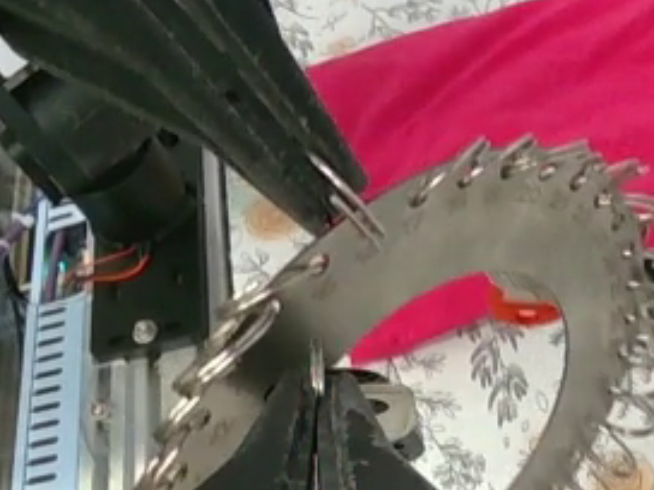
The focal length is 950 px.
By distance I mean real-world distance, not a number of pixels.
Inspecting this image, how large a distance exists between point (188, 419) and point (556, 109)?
0.42 meters

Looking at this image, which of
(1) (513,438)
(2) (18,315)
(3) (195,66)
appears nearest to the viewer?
(3) (195,66)

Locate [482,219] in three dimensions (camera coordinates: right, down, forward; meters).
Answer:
(0.029, -0.005, 0.177)

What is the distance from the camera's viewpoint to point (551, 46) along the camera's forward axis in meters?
0.57

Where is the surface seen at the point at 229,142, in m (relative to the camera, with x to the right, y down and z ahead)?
(-0.015, -0.016, 0.148)

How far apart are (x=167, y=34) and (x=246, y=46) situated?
0.01m

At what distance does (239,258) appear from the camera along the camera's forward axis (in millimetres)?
560

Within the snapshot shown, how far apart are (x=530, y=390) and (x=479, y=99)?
18.3 cm

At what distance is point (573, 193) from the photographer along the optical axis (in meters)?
0.19

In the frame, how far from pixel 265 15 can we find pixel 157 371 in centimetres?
40.9

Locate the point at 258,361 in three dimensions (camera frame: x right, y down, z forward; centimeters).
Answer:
(-1.2, 2.0, 16.3)

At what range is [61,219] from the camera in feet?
2.03

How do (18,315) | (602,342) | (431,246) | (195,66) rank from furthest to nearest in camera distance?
(18,315)
(602,342)
(431,246)
(195,66)

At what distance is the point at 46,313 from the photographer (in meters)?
0.58

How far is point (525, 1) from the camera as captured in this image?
593 mm

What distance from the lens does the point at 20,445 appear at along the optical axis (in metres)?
0.53

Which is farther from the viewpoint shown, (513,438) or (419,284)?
(513,438)

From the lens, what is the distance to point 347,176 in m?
0.16

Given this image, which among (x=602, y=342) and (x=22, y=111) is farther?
(x=22, y=111)

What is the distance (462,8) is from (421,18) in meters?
0.03

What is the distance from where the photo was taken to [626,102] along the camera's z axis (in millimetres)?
525

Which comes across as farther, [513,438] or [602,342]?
[513,438]

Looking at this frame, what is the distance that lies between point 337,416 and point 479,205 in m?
0.07
